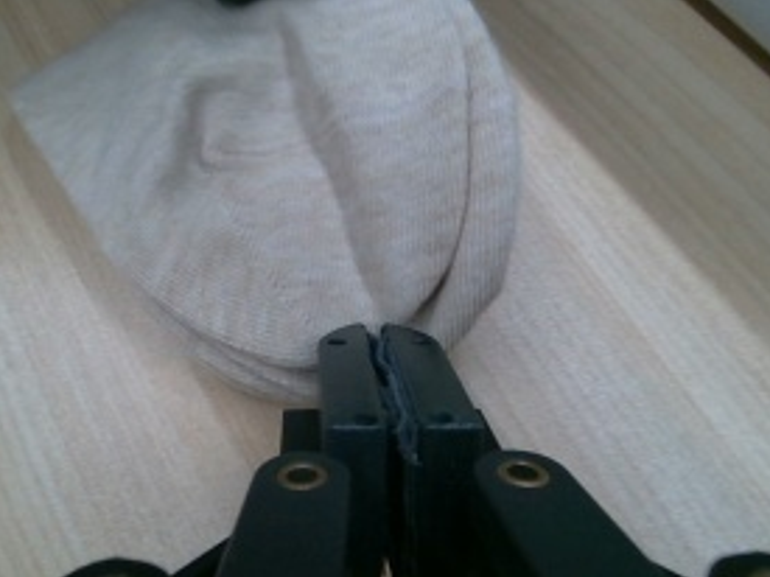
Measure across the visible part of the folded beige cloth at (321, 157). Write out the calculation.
True span ≈ 7.1 cm
Endpoints: (133, 277), (495, 48)
Span in pixels = √((495 - 133)² + (277 - 48)²) = 428 px
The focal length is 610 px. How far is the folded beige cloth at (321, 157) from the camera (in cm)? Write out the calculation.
Depth = focal length × true span / span in pixels = 610 × 7.1 / 428 = 10.1 cm
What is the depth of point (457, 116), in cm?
9.9
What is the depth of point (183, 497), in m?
0.11
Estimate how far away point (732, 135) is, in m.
0.13
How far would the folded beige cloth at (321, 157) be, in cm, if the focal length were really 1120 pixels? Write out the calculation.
Depth = focal length × true span / span in pixels = 1120 × 7.1 / 428 = 18.6 cm
